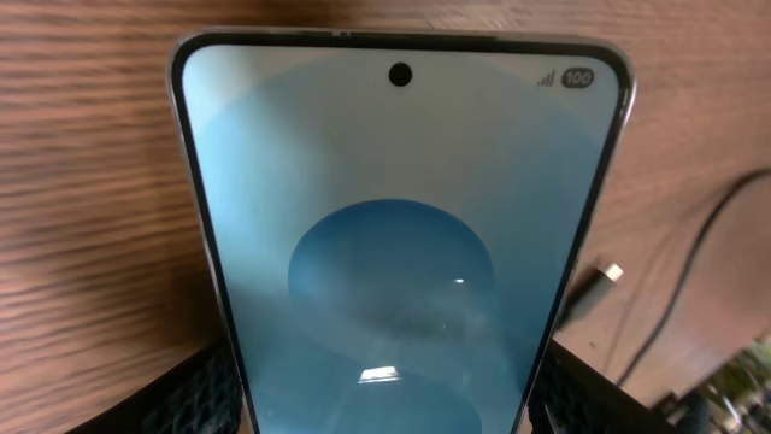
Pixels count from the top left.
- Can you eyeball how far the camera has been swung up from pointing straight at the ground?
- roughly 43 deg
